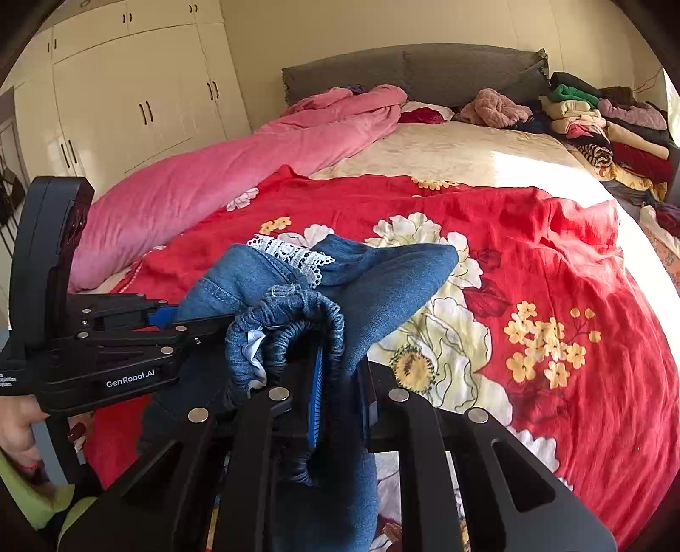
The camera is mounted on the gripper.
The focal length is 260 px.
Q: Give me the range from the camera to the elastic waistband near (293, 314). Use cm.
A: Roughly 11.3 cm.
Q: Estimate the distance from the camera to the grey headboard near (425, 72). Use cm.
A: Roughly 132.2 cm.
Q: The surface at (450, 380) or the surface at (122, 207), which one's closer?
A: The surface at (450, 380).
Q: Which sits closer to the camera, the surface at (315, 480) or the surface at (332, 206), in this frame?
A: The surface at (315, 480).
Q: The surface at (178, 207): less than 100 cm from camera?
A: Yes.
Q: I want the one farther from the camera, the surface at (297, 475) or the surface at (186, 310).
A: The surface at (186, 310).
